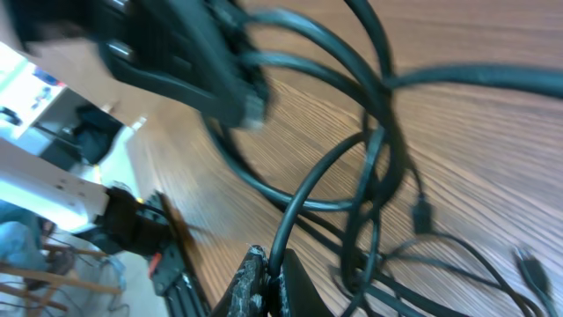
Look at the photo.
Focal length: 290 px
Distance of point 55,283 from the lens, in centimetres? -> I'd say 184.1 cm.
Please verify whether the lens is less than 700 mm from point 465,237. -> yes
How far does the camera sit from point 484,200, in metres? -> It's about 0.302 m away.
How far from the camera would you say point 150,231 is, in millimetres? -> Roughly 489 mm.
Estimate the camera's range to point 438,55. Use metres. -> 0.434 m from the camera.
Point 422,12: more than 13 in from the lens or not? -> yes
